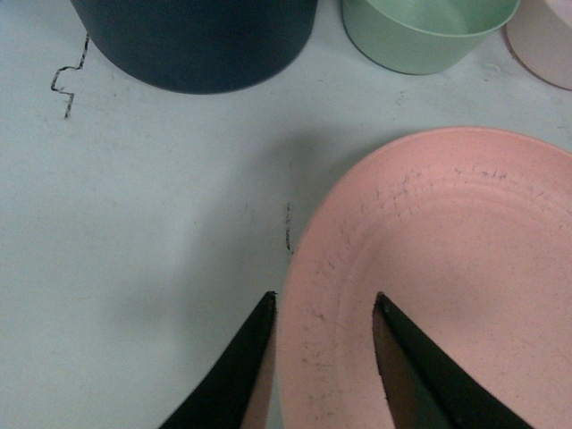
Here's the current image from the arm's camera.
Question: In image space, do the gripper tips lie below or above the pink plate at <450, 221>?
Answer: In the photo, the gripper tips are below the pink plate at <450, 221>.

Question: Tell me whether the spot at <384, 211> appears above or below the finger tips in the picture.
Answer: The spot at <384, 211> appears above the finger tips in the picture.

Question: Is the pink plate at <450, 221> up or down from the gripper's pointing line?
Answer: Move down.

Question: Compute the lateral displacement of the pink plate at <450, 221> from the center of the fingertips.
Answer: Around 3.4 inches right.

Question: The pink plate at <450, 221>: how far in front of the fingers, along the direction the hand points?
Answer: The pink plate at <450, 221>: 3.9 inches.

